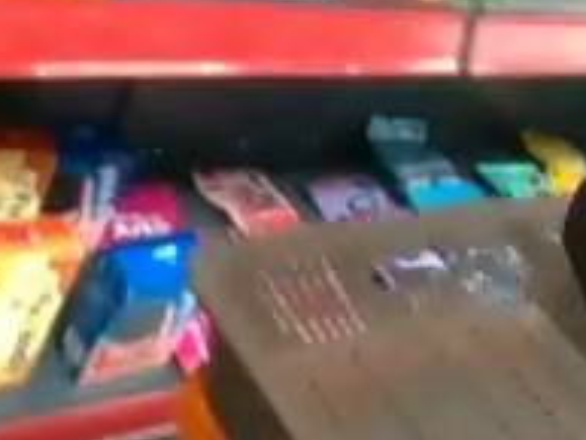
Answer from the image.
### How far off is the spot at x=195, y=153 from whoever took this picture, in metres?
0.945

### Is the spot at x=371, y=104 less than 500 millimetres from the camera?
no

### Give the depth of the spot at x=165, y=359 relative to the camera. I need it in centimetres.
84.2

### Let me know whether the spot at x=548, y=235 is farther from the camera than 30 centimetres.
yes

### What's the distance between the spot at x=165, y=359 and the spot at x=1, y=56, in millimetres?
439

